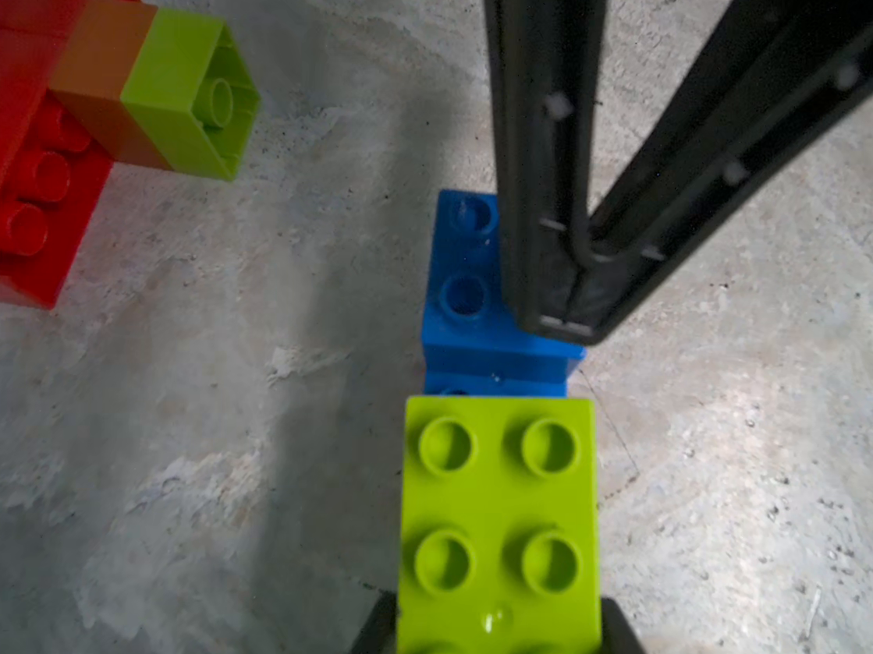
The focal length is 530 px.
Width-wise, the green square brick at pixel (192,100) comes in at 3.7 cm.
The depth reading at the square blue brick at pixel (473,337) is 10.7 cm.
